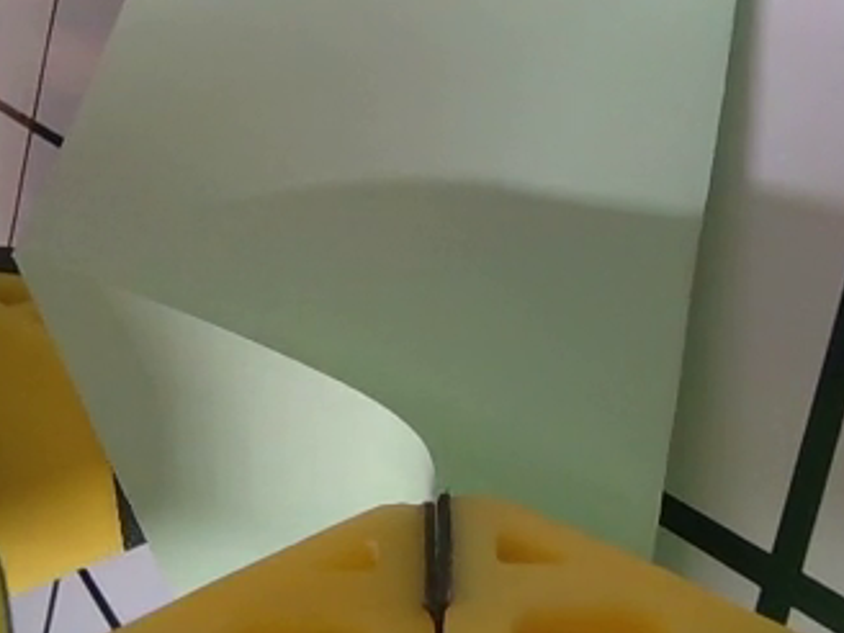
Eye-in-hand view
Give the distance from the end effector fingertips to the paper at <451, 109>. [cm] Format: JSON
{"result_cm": 7.9}
